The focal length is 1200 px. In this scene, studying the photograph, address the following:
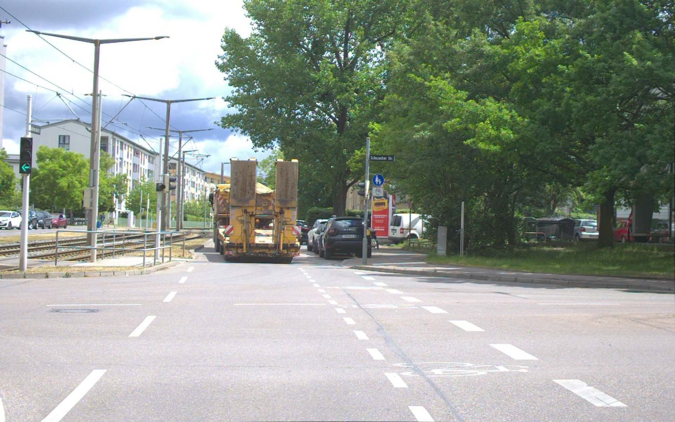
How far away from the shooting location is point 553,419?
8.78 meters

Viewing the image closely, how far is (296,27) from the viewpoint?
7737 cm

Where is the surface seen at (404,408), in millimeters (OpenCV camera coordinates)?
(535, 1549, 9310)

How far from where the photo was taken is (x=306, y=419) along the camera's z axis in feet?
28.5

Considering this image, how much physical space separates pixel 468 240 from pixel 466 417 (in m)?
35.4

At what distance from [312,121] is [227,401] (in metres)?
68.4

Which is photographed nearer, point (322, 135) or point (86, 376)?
point (86, 376)

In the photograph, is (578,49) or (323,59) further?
(323,59)

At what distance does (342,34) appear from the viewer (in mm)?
76848

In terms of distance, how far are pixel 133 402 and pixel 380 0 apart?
69.1 metres

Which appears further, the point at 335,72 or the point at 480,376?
the point at 335,72

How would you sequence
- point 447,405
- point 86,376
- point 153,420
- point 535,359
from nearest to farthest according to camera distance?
point 153,420 → point 447,405 → point 86,376 → point 535,359

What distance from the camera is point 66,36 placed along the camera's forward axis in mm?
56486

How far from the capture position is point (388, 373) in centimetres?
1115

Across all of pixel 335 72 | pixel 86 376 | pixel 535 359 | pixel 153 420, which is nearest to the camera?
pixel 153 420

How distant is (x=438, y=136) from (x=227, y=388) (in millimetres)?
30581

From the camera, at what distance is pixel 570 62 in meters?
39.0

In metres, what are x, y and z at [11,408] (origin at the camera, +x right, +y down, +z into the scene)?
(-2.40, 1.48, 8.92)

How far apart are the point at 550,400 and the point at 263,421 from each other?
2.52 meters

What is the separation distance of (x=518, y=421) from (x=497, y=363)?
333cm

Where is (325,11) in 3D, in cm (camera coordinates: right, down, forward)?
(-62, -1211, 7510)

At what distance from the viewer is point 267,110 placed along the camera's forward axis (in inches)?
2995

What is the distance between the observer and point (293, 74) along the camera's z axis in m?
78.9
